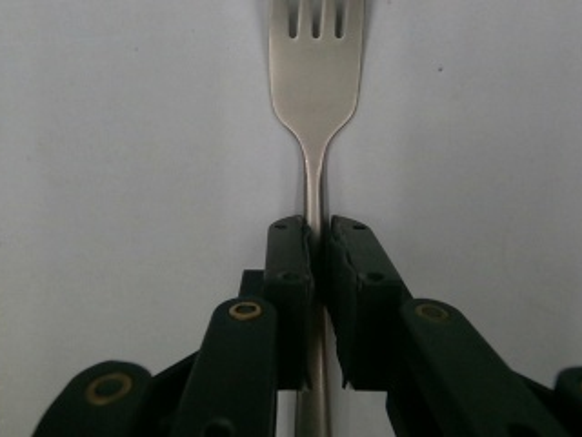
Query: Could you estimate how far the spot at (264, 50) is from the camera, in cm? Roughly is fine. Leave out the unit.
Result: 9
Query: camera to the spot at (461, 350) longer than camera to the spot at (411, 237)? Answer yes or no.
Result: no
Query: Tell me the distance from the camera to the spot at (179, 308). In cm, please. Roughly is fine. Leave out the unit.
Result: 11
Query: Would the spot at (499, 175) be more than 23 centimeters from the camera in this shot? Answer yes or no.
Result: no
